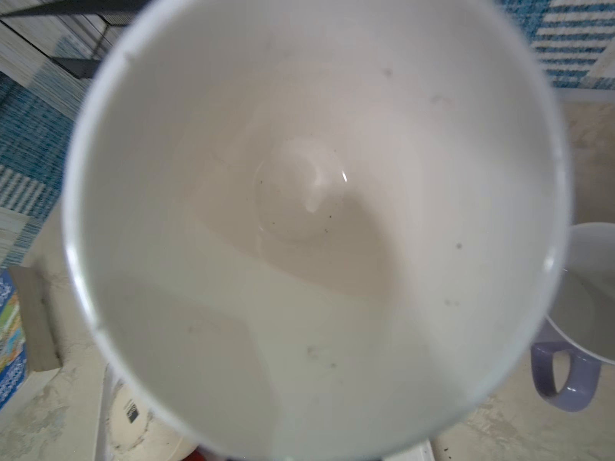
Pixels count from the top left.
additional distance point <65, 118> beyond point <560, 97> (millimeters): 237
camera-to-point <48, 101> distance (millimeters): 516
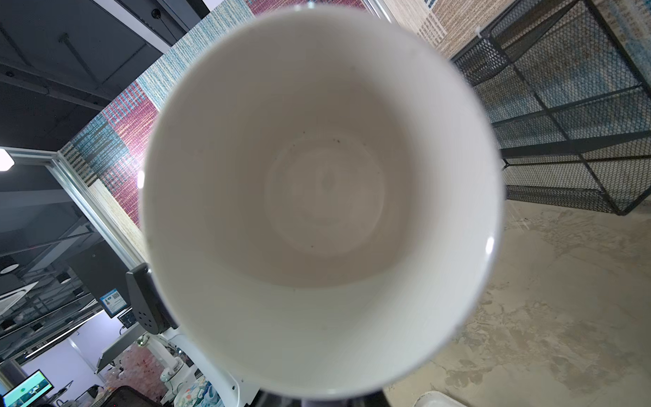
additional distance point <548, 54> beyond point <321, 348> (millimeters): 343
camera-to-point <149, 237> distance (millimeters): 63
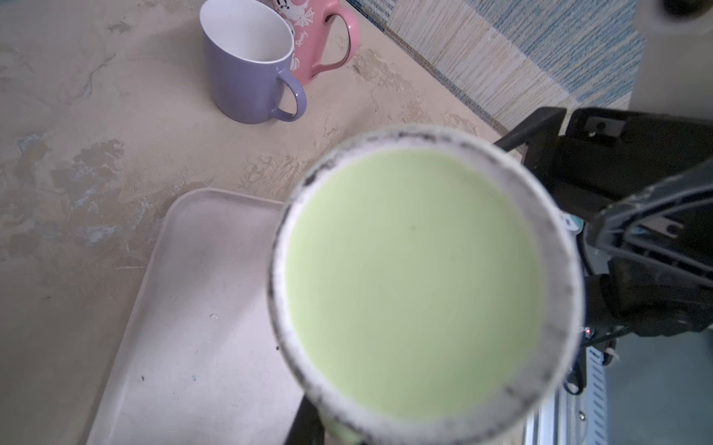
camera-to-point <584, 121> distance (millimeters): 178
